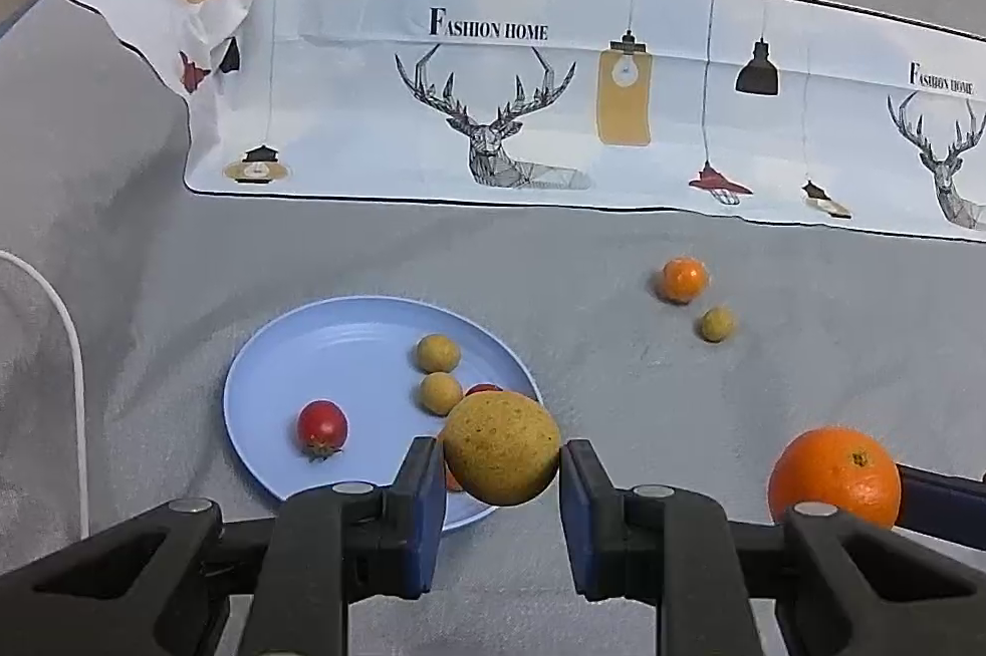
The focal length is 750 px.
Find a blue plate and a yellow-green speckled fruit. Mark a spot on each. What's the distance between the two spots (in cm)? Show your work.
Blue plate: pixel (307, 368), depth: about 46.9 cm
Yellow-green speckled fruit: pixel (500, 443), depth: about 14.3 cm
Difference in the image plane: about 13.0 cm
Depth difference = 46.9 - 14.3 = 32.6 cm
Straight-line distance = sqrt(difference in the image plane^2 + depth difference^2) = sqrt(13.0^2 + 32.6^2) = 35.1 cm
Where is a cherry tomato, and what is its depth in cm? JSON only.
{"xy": [322, 426], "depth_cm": 41.3}
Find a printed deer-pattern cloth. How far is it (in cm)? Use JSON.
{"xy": [629, 107], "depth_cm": 80.1}
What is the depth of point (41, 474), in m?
0.293
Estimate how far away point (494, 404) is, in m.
0.151
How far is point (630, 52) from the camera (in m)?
0.780
